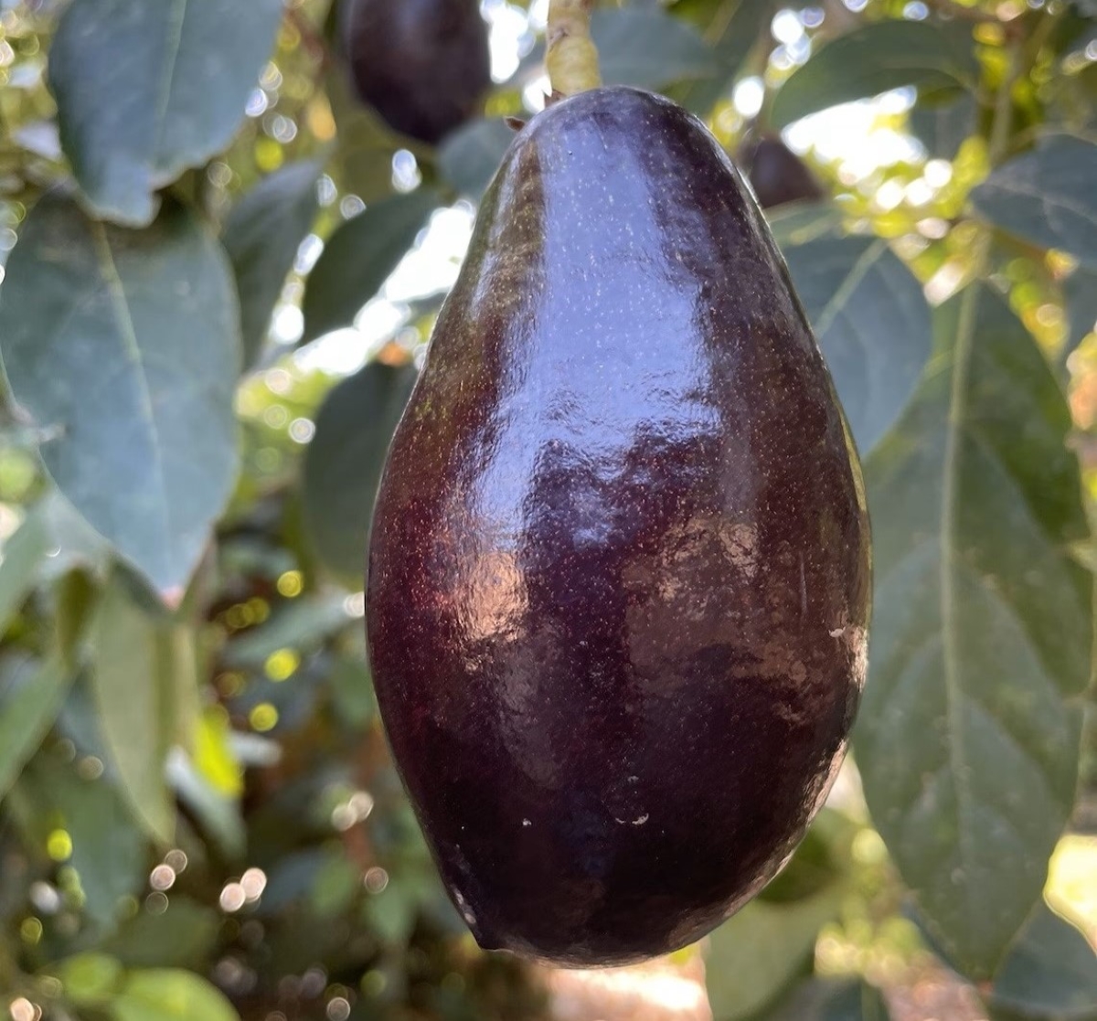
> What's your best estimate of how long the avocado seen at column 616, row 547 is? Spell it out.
thirteen centimetres
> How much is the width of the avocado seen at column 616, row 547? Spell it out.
seven centimetres
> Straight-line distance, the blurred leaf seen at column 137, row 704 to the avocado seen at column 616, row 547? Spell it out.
twenty-one centimetres
